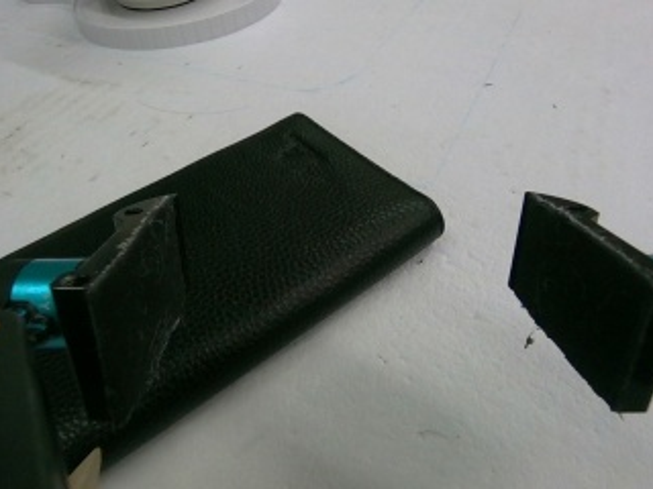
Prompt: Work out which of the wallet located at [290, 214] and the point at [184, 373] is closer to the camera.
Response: The point at [184, 373].

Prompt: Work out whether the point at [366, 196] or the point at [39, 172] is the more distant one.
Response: The point at [39, 172].

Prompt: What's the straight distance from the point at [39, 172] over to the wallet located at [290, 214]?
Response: 0.148m.

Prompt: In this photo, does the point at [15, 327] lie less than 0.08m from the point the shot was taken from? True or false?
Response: True.

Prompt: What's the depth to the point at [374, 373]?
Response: 0.141m.

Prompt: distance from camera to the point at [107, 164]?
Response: 0.222m.

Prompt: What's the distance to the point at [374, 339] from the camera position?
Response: 0.149m.

